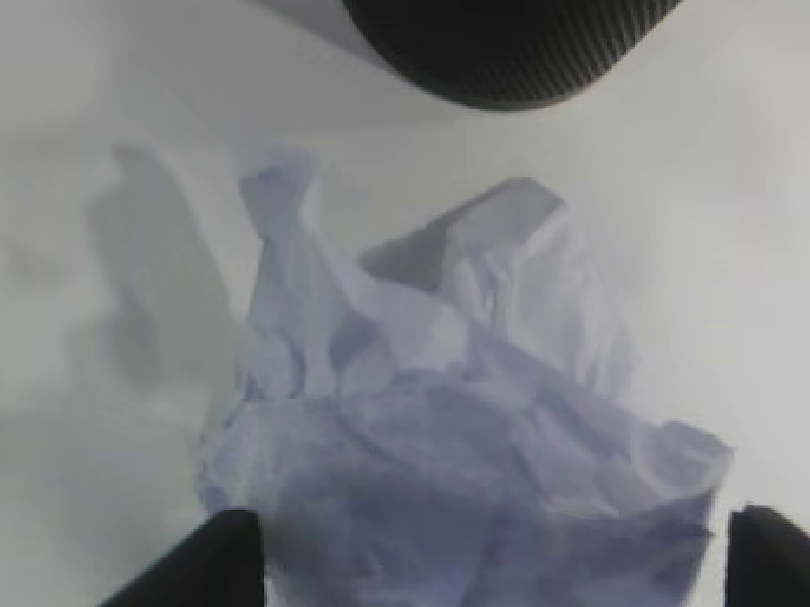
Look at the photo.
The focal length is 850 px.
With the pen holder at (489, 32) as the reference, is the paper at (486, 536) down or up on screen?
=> down
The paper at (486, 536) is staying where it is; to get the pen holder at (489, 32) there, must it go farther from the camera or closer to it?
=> closer
